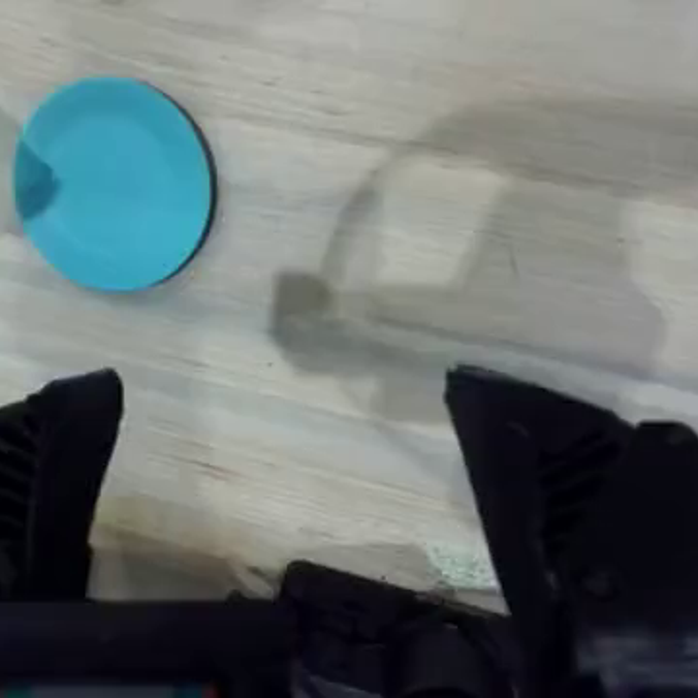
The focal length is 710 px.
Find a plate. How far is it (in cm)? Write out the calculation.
Pixel: (113, 185)
Edge pixels: (114, 78), (114, 289)
Size in the image = 289 - 78 = 211 px
Real size ≈ 11.3 cm
Depth = focal length · real size / size in the image = 710 · 11.3 / 211 = 38.0 cm
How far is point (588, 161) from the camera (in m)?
0.347
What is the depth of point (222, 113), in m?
0.375
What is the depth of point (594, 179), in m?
0.348
